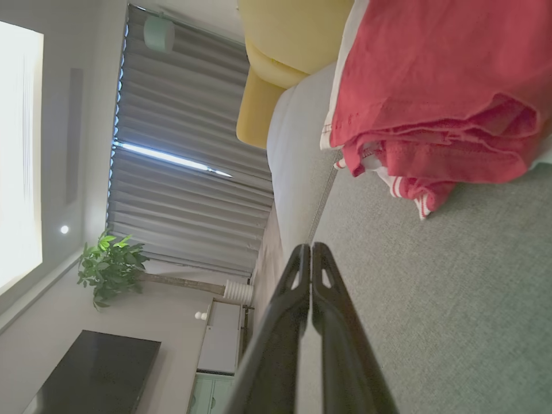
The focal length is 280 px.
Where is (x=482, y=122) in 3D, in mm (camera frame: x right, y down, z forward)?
(83, -34, 108)

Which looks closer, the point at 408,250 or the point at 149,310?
the point at 408,250

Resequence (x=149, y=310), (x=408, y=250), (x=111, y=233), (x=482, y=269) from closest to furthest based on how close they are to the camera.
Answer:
(x=482, y=269) < (x=408, y=250) < (x=149, y=310) < (x=111, y=233)

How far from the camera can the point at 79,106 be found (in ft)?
10.687

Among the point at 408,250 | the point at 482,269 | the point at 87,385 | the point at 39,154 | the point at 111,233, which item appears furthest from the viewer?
the point at 111,233

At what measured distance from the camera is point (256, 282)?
3.568 meters

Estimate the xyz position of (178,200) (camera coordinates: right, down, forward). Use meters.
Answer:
(-1.246, -0.068, 3.858)

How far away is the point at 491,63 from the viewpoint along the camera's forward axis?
0.116 meters

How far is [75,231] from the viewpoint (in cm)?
372.9

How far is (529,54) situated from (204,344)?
2.843m

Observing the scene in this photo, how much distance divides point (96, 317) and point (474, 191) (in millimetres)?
3521

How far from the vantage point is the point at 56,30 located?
2678mm

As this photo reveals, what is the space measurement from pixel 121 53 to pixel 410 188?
3.848 metres

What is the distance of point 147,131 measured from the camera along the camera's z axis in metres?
3.577

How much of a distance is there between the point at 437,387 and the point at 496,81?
6.04 inches

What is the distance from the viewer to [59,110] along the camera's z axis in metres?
2.986

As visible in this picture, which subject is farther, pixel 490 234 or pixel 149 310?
pixel 149 310

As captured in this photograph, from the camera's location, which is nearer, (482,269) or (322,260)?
(322,260)

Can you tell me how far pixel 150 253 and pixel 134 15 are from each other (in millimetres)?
2773

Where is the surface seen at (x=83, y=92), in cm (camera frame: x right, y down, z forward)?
(-200.0, -119.3, 325.7)

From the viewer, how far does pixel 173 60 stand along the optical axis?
3.332 m

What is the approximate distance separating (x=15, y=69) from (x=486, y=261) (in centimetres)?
312.8

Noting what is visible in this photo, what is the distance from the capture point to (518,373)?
0.103 metres
